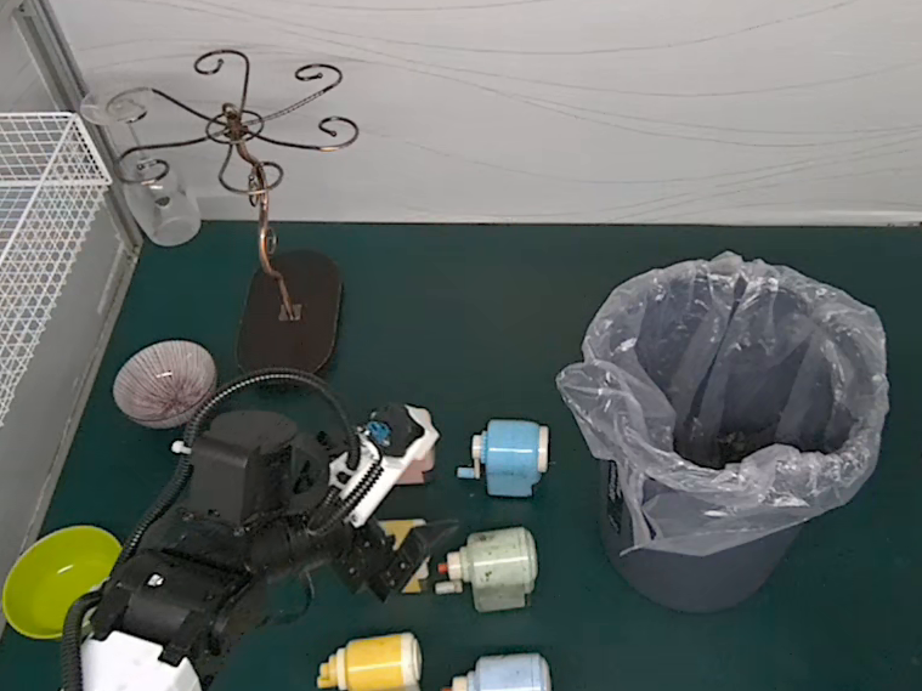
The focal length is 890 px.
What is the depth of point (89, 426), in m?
1.04
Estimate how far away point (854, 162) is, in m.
1.21
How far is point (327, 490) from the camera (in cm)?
64.7
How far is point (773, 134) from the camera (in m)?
1.19
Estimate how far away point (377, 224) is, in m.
1.31
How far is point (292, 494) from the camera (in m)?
0.61
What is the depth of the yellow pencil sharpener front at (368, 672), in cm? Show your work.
True size ~ 9.3 cm
Endpoints: (315, 672), (420, 672)
Apparent size = 420 - 315 = 105 px
Depth = focal length * true size / apparent size = 890 * 9.3 / 105 = 78.8 cm
